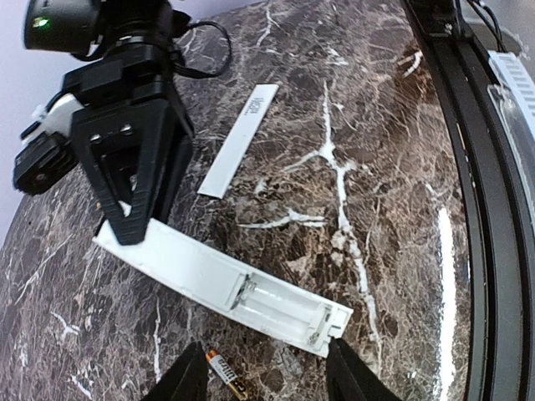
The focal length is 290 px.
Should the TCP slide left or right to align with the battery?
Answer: Left
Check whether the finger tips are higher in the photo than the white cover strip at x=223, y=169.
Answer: No
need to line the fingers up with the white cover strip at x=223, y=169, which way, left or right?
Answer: Left
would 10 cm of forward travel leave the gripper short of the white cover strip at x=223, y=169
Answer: Yes
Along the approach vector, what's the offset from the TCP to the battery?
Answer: 4.6 cm
